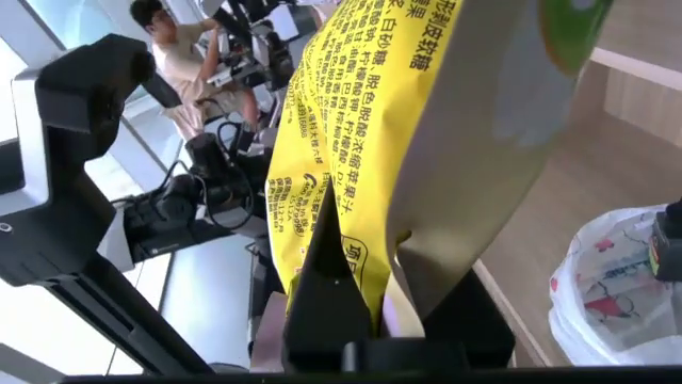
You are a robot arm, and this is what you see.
distance camera the spot at (237, 290)
I need it in millimeters. A rough figure will do. Don't use digits.
Answer: one thousand eight hundred twenty-seven millimetres
Please report the distance between the lens and the spot at (223, 252). I need it in millimeters. A rough figure will do. Don't use digits.
Answer: two thousand one hundred thirteen millimetres
How far from the camera would you say the spot at (386, 282) is, in millimeters? A rough figure will do. Don't use digits.
Answer: seventy millimetres
From where this photo was taken, how far away is the spot at (199, 41), in millimeters? A rough figure will do. Don't use digits.
Answer: two thousand seventy-one millimetres
For this image, determine the depth of the spot at (247, 166). I need it in millimeters. A rough figure will do. Don't use digits.
Answer: five hundred ninety millimetres
